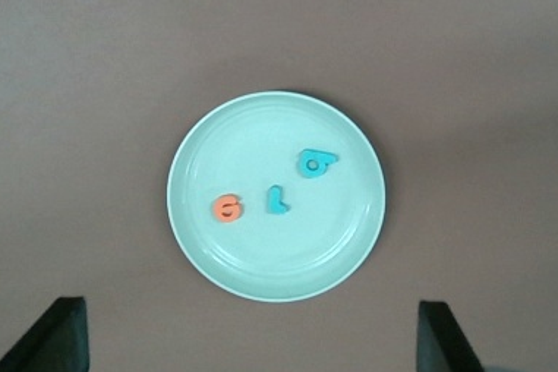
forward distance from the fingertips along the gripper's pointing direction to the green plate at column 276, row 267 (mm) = 367
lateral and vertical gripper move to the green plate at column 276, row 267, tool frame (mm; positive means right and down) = -4, 137
